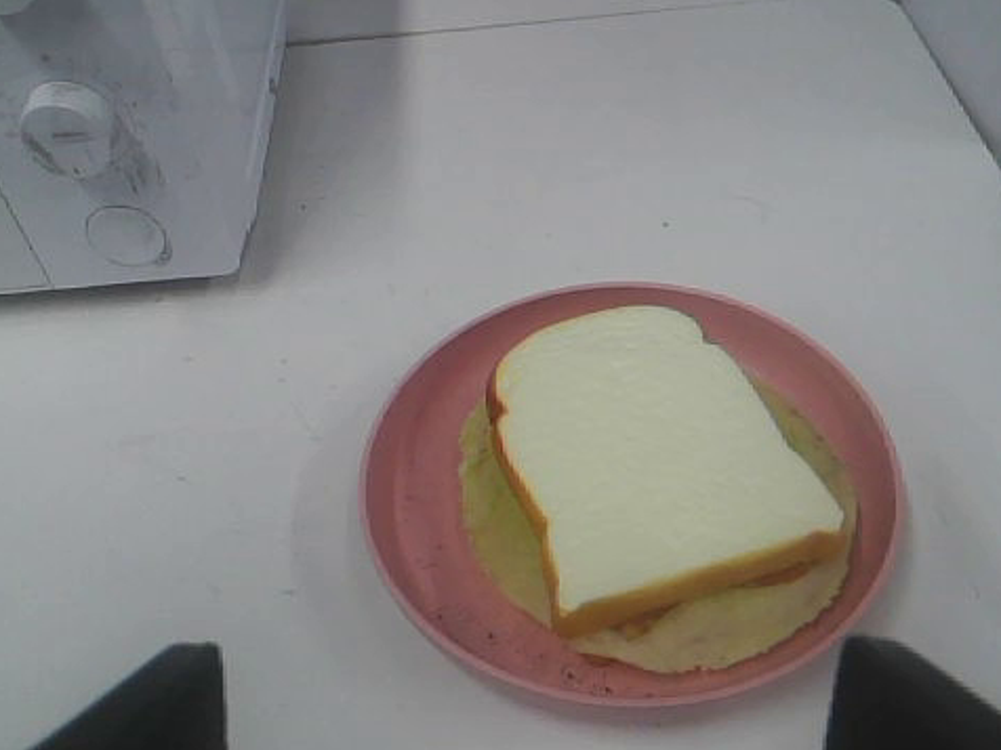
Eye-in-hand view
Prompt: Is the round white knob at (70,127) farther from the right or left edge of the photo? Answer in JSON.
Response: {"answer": "right"}

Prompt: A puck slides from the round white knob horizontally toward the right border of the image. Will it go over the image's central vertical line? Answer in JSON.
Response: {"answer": "yes"}

